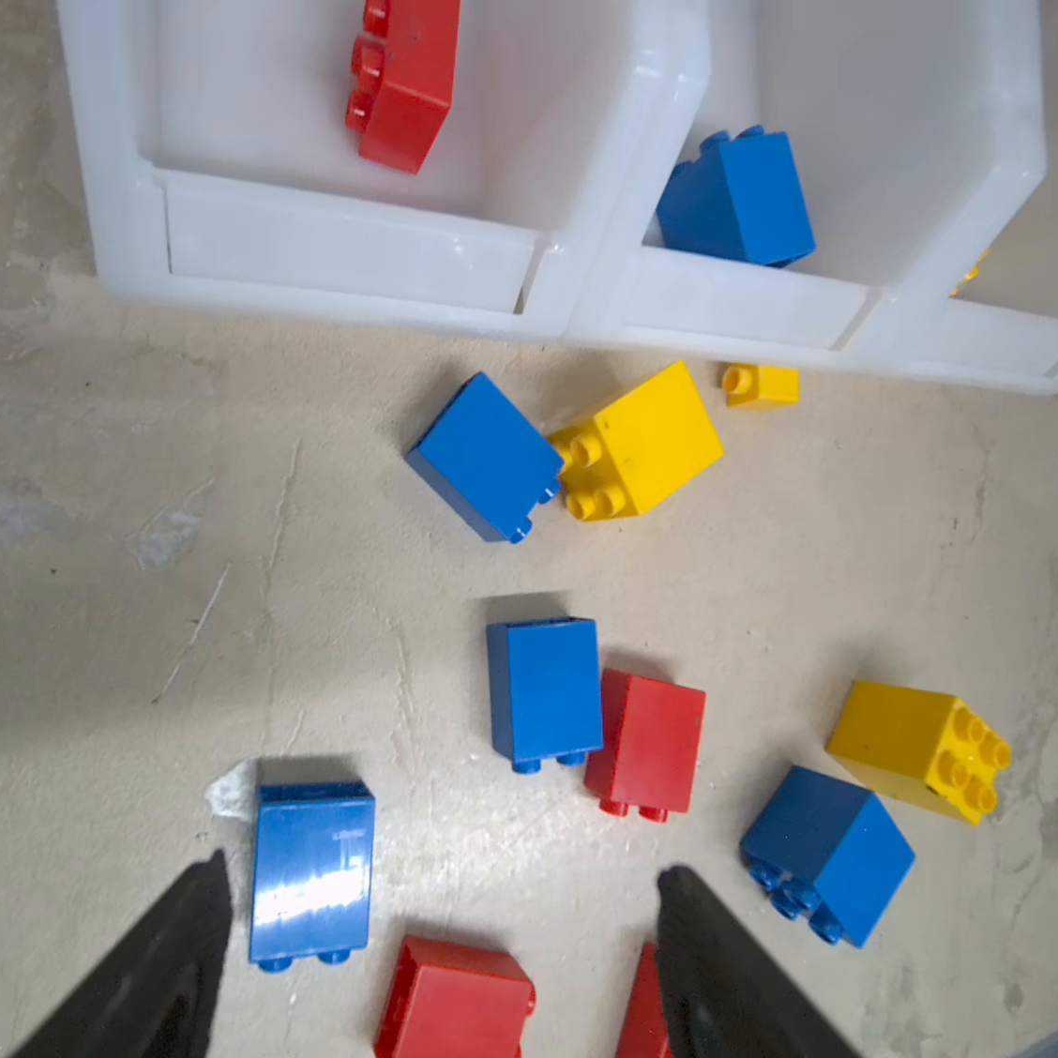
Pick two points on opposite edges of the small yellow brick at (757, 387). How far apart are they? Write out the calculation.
Real size: about 2.7 cm
Edge pixels: (723, 385), (799, 391)
Apparent size = sqrt((799 - 723)^2 + (391 - 385)^2) = 76 px
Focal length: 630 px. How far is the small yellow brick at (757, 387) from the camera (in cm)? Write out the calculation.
Depth = focal length * real size / apparent size = 630 * 2.7 / 76 = 22.4 cm
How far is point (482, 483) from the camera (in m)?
0.191
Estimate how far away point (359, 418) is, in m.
0.195
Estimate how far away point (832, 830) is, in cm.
21.7
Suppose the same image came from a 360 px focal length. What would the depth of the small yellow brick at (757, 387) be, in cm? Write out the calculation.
Depth = focal length * real size / apparent size = 360 * 2.7 / 76 = 12.8 cm
